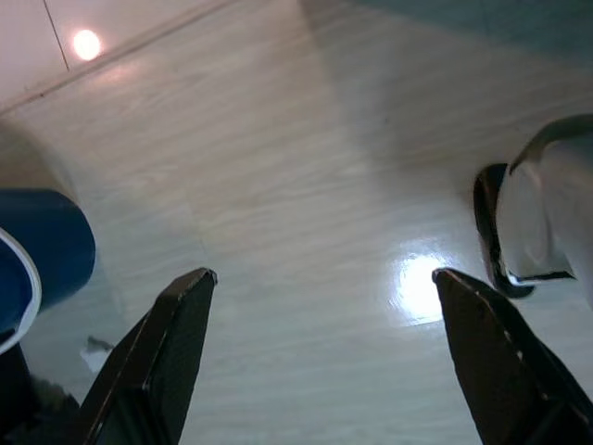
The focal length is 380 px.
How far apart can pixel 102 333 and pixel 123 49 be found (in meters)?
0.533

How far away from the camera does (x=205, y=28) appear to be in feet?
1.943

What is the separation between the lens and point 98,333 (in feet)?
2.446

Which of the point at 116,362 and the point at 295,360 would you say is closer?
the point at 116,362

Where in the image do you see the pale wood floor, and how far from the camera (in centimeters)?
(306, 166), 59.4 centimeters

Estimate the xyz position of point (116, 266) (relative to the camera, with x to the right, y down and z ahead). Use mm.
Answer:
(-344, 86, 704)

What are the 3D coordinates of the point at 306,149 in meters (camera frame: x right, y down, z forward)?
(0.011, -0.112, 0.592)

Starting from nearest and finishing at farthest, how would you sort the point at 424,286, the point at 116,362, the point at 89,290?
the point at 116,362
the point at 424,286
the point at 89,290

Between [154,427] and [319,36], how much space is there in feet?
1.940

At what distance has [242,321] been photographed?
2.172 ft

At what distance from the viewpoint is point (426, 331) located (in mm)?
602

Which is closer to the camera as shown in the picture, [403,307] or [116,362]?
[116,362]

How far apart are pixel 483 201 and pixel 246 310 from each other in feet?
1.368

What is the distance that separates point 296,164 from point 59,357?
0.649 metres

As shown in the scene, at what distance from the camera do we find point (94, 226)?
700 mm

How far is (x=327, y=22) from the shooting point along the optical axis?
1.838 ft

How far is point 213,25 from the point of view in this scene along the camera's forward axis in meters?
0.589

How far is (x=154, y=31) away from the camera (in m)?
0.611
